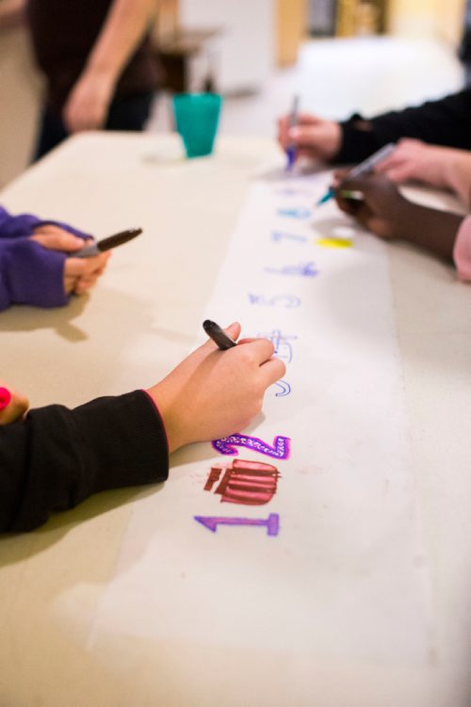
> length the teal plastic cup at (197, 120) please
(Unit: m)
0.1 m
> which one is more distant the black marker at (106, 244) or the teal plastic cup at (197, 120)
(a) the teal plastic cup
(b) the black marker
(a) the teal plastic cup
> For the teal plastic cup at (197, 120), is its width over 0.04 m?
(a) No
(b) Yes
(b) Yes
